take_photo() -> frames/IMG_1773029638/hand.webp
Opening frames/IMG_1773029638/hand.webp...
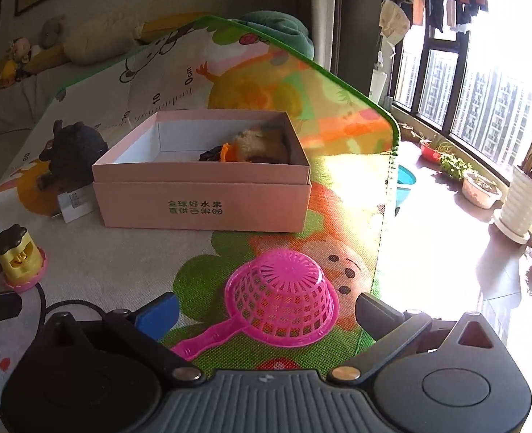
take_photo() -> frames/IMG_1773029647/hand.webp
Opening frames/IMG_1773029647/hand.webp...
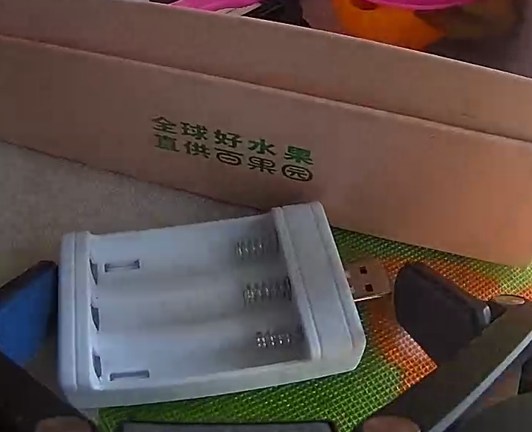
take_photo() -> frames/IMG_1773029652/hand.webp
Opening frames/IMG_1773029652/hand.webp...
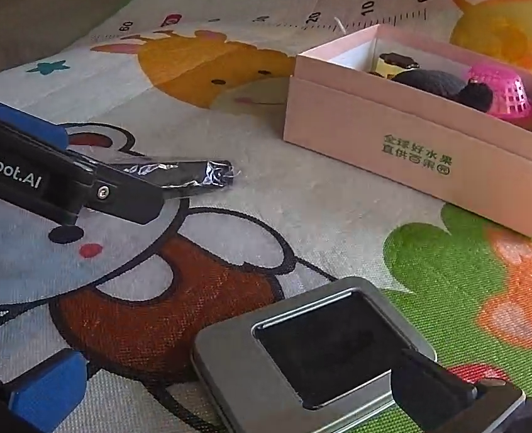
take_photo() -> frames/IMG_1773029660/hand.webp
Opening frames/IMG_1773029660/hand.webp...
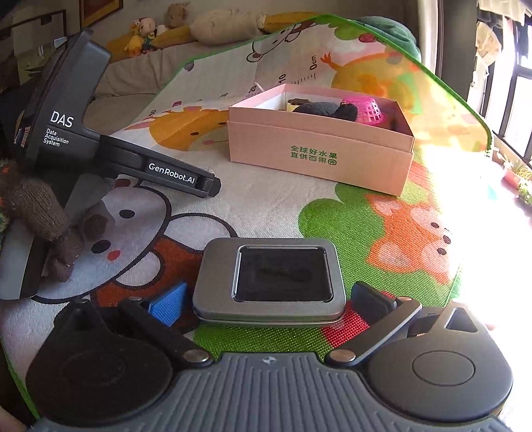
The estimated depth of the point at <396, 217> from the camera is 21.4 cm.
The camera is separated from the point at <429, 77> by 35.6 cm.
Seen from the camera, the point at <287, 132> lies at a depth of 23.8 cm.
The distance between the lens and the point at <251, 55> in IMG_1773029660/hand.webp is 69.2 cm.
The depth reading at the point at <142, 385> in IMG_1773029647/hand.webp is 11.6 cm.
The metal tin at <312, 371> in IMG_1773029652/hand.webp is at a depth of 17.4 cm.
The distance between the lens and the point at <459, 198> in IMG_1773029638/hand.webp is 154.6 cm.
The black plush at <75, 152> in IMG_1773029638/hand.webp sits 24.8 cm from the camera.
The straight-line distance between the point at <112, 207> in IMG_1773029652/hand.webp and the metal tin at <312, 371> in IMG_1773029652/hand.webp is 10.3 cm.
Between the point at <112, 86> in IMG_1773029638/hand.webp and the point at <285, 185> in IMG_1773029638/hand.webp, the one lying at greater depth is the point at <112, 86> in IMG_1773029638/hand.webp.
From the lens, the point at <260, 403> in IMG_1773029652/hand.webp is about 15.9 cm away.
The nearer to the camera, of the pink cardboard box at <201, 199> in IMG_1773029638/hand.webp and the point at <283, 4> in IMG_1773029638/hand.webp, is the pink cardboard box at <201, 199> in IMG_1773029638/hand.webp.
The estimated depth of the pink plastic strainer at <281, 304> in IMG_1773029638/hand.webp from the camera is 13.2 cm.
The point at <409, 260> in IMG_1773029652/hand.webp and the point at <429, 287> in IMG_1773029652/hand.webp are 2.2 cm apart.
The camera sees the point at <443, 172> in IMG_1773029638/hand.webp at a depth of 183.6 cm.
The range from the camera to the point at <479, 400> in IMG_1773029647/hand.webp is 6.8 cm.
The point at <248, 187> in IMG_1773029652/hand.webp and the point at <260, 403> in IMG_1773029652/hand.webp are 16.4 cm apart.
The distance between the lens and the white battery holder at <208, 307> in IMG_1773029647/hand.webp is 13.3 cm.
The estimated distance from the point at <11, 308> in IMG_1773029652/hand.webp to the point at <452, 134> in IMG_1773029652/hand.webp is 27.1 cm.
